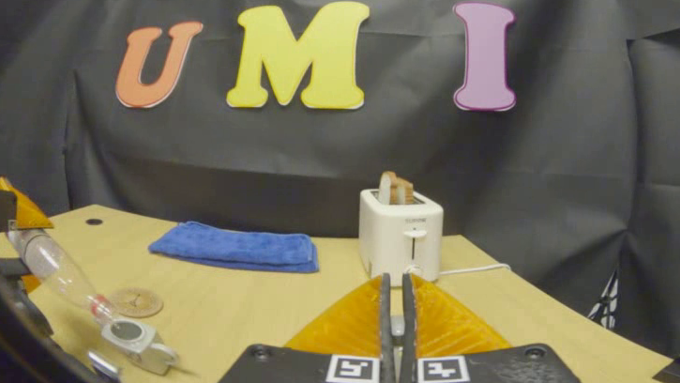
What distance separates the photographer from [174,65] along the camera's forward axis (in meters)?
0.730

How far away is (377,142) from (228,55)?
1.543ft

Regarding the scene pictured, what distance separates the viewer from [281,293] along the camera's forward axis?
50.5cm

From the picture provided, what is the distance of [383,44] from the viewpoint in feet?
2.097

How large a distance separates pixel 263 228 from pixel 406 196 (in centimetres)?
41.9

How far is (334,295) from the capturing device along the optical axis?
0.504m

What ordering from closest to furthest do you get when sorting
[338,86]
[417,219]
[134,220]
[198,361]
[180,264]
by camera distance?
[198,361]
[417,219]
[180,264]
[338,86]
[134,220]

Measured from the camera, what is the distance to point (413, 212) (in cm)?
48.1

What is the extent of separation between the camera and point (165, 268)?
1.759 feet

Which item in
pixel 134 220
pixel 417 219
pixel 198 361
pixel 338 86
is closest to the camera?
pixel 198 361

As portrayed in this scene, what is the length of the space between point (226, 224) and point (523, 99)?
844 millimetres

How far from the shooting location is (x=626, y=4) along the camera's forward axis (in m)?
0.369

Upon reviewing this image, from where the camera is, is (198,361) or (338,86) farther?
(338,86)

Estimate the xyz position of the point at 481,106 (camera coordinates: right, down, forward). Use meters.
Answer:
(0.316, -0.216, 0.621)

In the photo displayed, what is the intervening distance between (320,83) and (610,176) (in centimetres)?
77.1

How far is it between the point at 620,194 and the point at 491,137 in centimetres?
40.6

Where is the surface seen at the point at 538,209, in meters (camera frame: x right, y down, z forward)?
(0.478, 0.061, 0.642)

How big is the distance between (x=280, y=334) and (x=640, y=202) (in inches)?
32.94

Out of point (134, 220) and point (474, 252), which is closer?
point (474, 252)

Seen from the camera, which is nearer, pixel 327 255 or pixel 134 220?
pixel 327 255

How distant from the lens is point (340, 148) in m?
0.709

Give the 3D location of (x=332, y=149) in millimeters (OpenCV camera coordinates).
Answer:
(-18, -110, 713)

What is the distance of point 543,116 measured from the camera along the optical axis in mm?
589
